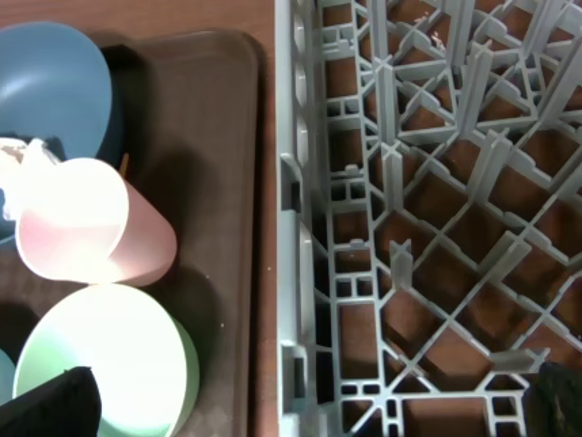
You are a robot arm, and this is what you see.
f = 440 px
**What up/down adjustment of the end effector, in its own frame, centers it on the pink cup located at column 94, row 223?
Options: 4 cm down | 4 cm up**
4 cm down

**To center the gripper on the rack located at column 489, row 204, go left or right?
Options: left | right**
right

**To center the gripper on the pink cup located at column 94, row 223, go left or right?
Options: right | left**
left

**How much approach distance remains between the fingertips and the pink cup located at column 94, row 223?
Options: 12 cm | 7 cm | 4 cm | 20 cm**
20 cm

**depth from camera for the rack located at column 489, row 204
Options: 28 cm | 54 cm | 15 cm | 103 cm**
28 cm

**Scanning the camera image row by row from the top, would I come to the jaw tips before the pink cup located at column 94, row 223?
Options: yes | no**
no

